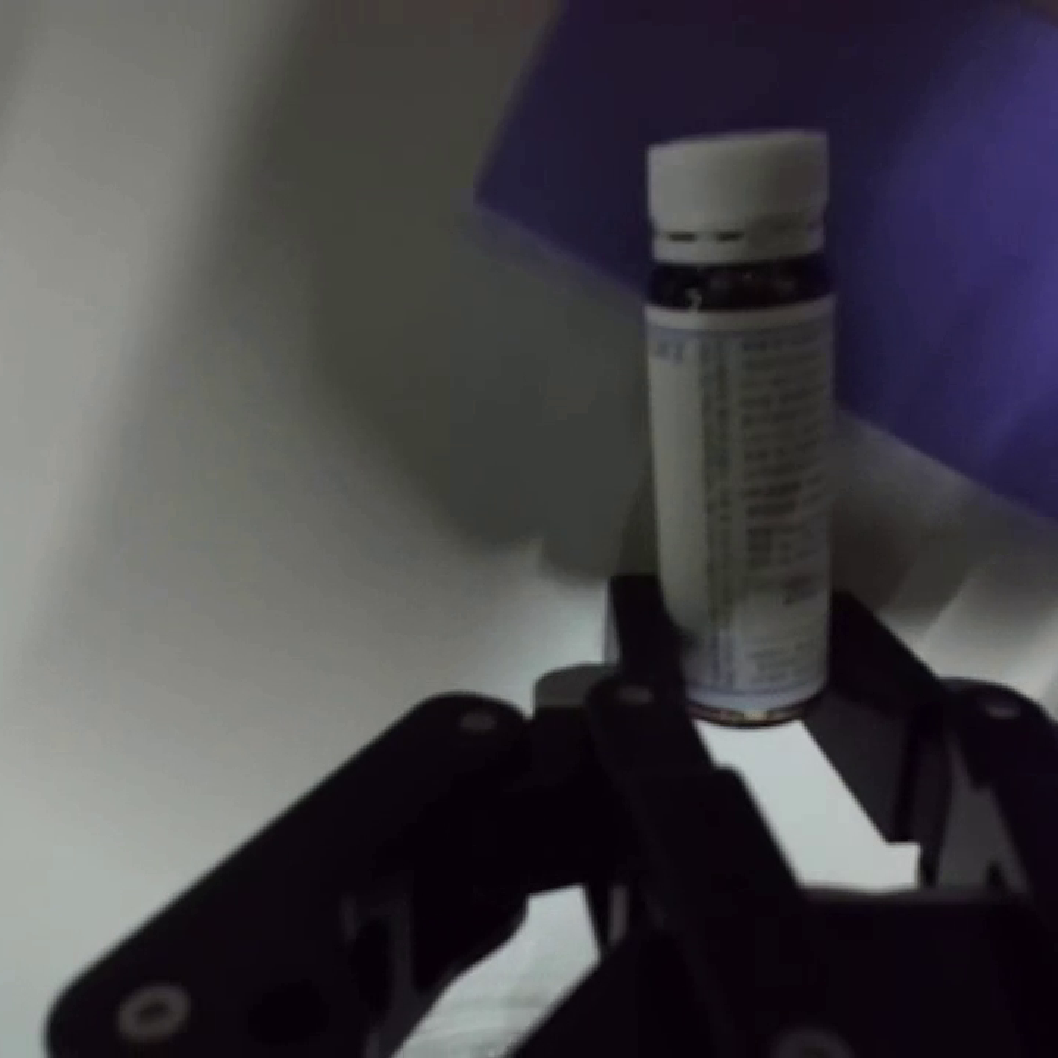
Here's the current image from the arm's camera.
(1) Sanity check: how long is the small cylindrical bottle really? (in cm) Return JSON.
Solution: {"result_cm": 7.8}
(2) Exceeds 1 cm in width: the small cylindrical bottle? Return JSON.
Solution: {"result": true}
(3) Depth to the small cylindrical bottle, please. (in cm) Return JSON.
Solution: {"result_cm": 14.0}
